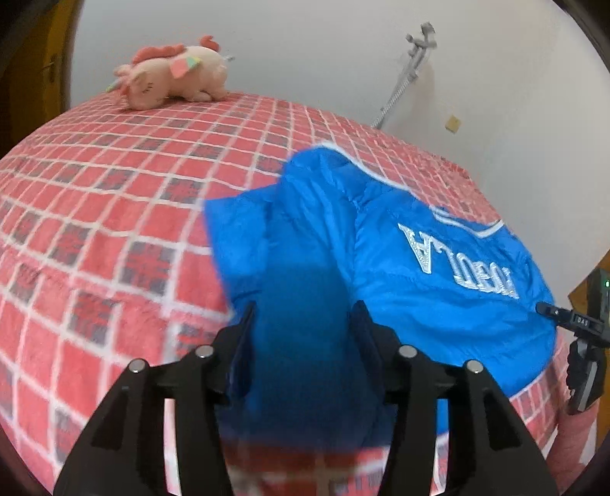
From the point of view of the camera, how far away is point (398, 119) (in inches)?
40.49

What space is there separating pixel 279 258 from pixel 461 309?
0.142m

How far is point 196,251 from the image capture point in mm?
176

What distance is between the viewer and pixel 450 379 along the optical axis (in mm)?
62

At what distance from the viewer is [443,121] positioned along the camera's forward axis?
1009 millimetres

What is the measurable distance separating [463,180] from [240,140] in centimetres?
79.9

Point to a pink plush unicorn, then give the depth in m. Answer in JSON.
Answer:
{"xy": [170, 76], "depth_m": 0.342}

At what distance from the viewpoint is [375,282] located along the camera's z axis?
0.481 feet

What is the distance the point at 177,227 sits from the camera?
7.29 inches

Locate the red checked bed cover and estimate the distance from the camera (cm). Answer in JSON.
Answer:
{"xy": [113, 197], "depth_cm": 18.0}

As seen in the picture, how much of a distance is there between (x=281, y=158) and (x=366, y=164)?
185 mm

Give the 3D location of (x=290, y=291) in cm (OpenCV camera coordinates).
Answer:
(-0.8, 2.4, 13.3)

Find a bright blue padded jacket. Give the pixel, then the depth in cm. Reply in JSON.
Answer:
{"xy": [382, 244], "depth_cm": 16.5}

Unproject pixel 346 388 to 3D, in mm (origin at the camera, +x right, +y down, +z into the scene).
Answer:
(20, 69, 100)

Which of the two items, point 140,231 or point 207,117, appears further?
point 207,117

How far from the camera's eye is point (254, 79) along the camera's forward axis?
0.860 m

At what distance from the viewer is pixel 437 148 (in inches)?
44.80

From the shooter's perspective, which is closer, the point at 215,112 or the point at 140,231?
the point at 140,231

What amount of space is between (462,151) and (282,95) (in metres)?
1.098
